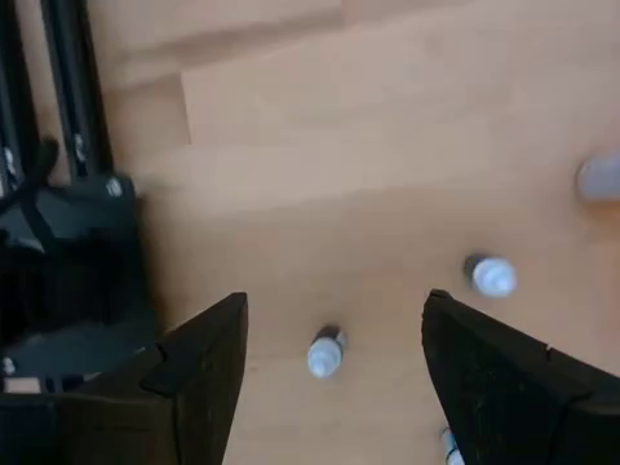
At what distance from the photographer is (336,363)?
236 mm

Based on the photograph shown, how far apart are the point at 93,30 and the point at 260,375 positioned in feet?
0.83

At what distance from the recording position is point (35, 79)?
279 millimetres

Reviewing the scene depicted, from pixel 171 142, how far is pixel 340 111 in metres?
0.11

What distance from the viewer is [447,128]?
0.775 feet

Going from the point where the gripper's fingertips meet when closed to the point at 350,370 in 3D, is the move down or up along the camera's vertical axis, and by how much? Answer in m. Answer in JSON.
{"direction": "down", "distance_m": 0.064}

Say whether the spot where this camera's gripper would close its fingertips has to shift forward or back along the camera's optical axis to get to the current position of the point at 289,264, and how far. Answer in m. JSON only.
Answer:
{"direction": "forward", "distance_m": 0.148}

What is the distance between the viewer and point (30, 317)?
0.20 metres

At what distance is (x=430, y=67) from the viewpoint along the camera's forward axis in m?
0.23

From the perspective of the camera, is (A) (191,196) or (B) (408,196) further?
(A) (191,196)

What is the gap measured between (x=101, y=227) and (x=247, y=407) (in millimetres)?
149

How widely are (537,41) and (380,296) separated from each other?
15.9 cm

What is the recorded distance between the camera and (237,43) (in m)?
0.25

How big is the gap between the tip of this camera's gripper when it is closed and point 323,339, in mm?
141

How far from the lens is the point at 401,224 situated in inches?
9.63

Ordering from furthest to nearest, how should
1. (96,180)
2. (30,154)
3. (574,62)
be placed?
(30,154), (96,180), (574,62)

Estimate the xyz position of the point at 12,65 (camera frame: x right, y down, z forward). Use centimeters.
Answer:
(-20.5, -11.5, 27.3)

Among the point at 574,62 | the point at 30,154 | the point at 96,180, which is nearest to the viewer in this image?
the point at 574,62

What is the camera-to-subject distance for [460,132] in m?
0.23

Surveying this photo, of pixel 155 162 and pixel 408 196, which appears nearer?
pixel 408 196

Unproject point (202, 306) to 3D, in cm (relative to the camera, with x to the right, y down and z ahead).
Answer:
(-7.1, 4.9, 27.0)

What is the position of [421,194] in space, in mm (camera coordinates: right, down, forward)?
(63, -21, 241)

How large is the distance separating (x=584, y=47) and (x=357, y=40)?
116mm

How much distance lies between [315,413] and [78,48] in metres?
0.28

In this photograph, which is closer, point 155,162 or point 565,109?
point 565,109

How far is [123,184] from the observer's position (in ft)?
0.83

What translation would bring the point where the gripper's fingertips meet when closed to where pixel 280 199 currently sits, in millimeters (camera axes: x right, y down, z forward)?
(-21, -40, 145)
